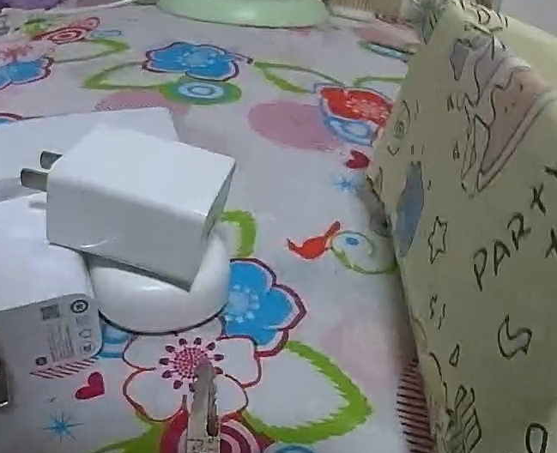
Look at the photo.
As for the spot at pixel x=418, y=403 and the spot at pixel x=283, y=63, the farther away is the spot at pixel x=283, y=63.
From where the picture was taken, the spot at pixel x=62, y=189 is about 13.6 centimetres away.
The spot at pixel x=402, y=322 appears at a camera distance of 18.2 centimetres.
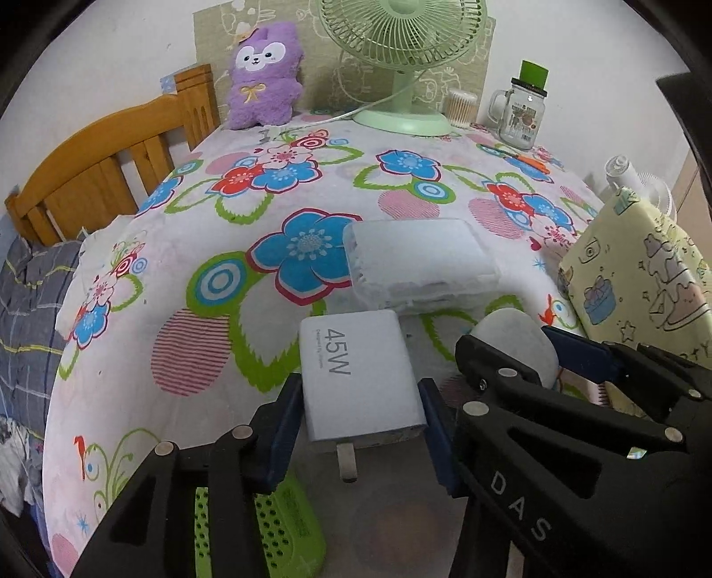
As for the spot at pixel x=435, y=198 and the spot at pixel x=293, y=142, the farther away is the spot at pixel x=293, y=142.
From where the picture was taken, the spot at pixel x=245, y=415 is about 11.9 centimetres away.
The spot at pixel x=409, y=320 appears at a camera distance of 15.6 centimetres.
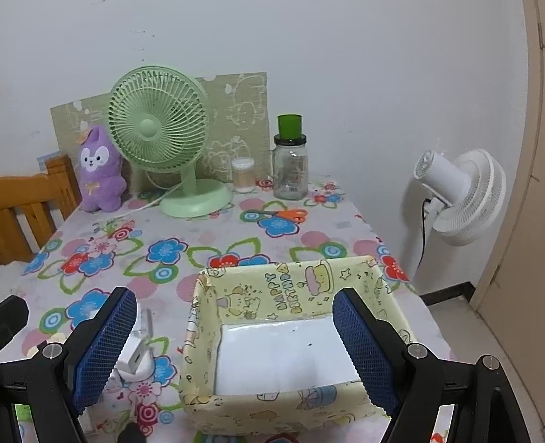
As for the spot at pixel x=416, y=44 and the spot at pixel x=329, y=299, the farther away is the spot at pixel x=416, y=44.
From where the picture was taken, the spot at pixel x=319, y=248 is about 50.0 centimetres away.
The spot at pixel x=190, y=335 appears at a camera distance of 22.7 centimetres.
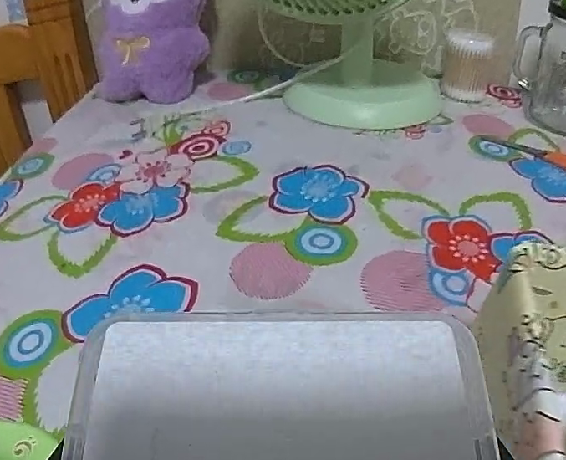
As for the spot at pixel x=405, y=256 and the spot at pixel x=502, y=130, the farther away is the spot at pixel x=502, y=130.
From where the picture was taken, the spot at pixel x=272, y=339 is about 10.3 centimetres away.
The spot at pixel x=20, y=125 appears at a camera distance of 72.3 centimetres.
